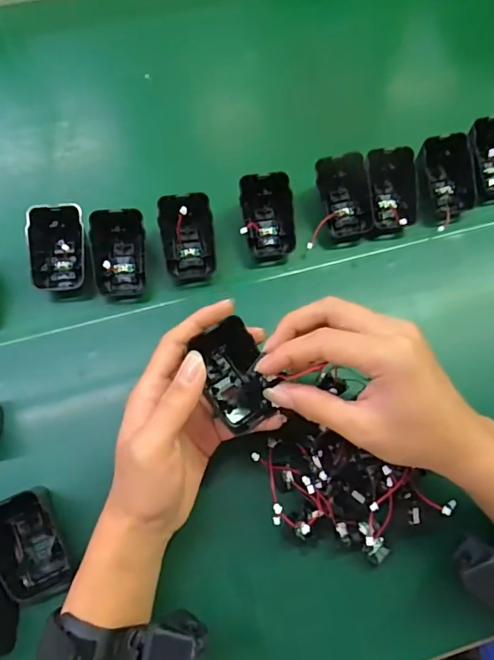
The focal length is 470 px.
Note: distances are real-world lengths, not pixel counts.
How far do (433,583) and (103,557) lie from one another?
0.222 meters

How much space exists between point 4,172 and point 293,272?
0.290 metres

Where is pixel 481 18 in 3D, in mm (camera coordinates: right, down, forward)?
(331, -439, 668)

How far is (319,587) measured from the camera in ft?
1.098

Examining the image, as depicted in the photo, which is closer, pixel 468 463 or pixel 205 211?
pixel 468 463

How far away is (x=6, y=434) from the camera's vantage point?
36.4cm

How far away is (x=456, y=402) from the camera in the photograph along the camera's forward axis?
27.7 cm

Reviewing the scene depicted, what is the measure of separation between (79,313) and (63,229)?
0.072 metres

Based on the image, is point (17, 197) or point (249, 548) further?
point (17, 197)

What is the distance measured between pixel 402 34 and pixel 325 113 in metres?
0.158

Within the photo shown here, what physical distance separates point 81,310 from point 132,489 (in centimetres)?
19.6

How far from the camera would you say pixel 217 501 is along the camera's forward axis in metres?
0.346

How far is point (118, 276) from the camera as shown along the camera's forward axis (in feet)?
1.321

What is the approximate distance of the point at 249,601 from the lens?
0.328 m

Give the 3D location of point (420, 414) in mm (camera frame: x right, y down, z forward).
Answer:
(93, 45, 254)

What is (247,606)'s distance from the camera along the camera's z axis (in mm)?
327

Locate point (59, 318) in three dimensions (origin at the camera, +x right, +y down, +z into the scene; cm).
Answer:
(-16.2, -1.0, 40.8)

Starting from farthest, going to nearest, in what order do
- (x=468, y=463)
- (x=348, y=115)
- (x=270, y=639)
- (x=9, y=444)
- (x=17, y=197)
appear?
(x=348, y=115), (x=17, y=197), (x=9, y=444), (x=270, y=639), (x=468, y=463)

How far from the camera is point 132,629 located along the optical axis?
27.9 centimetres

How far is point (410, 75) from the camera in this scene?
736 millimetres

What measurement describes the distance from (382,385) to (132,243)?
9.86 inches

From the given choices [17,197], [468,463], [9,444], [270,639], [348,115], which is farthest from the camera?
[348,115]
